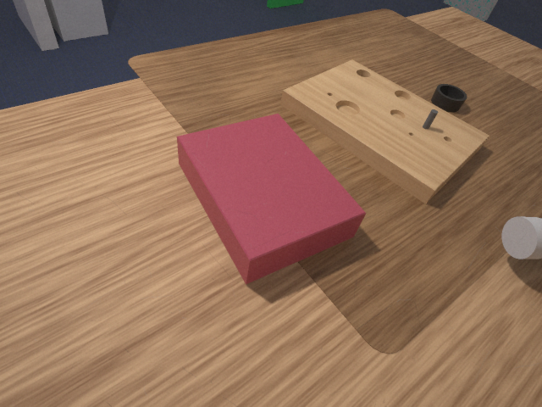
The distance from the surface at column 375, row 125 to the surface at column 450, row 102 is 0.12 m.
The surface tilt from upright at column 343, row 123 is 89 degrees.
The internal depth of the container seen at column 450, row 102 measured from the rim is 0.01 m.
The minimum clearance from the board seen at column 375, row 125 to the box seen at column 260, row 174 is 0.05 m.
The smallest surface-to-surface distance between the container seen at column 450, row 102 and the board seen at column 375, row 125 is 0.03 m.
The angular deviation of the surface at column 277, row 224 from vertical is 90 degrees.
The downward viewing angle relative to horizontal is 48 degrees.
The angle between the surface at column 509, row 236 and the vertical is 0 degrees.
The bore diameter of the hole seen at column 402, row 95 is 0.02 m.
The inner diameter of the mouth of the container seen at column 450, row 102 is 0.03 m.
